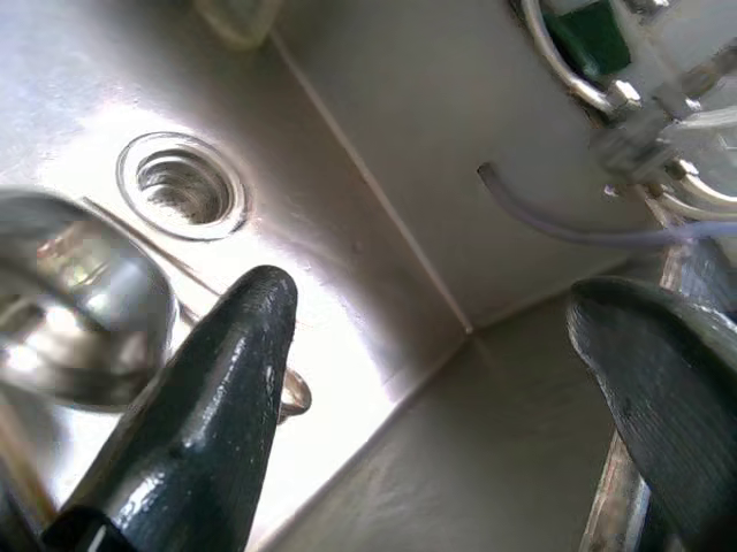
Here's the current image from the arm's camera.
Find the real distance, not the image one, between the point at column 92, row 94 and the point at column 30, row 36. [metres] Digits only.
0.061
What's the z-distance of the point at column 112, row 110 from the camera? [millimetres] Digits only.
388
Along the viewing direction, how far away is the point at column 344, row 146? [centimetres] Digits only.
53.6
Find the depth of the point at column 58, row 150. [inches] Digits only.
13.7
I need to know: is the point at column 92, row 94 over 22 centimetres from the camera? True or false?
True.
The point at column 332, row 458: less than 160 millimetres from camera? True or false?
False.
